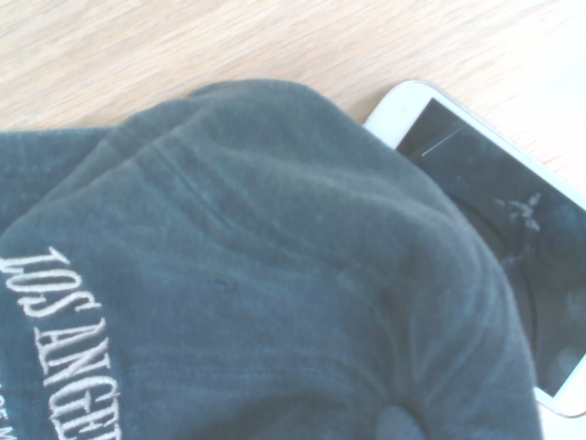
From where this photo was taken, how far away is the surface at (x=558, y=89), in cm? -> The surface at (x=558, y=89) appears at a camera distance of 21.0 centimetres.
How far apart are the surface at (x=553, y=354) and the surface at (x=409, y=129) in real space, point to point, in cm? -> The actual distance between the surface at (x=553, y=354) and the surface at (x=409, y=129) is close to 10.0 centimetres.
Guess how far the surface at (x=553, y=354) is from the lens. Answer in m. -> In this image, the depth of the surface at (x=553, y=354) is roughly 0.209 metres.
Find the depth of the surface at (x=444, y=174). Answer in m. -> From the viewpoint of this photo, the surface at (x=444, y=174) is 0.203 metres away.
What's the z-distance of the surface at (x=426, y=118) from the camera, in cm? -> Looking through the camera, the surface at (x=426, y=118) is about 20.3 centimetres away.
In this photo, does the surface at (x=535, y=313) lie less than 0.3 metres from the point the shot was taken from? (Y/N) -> Y.
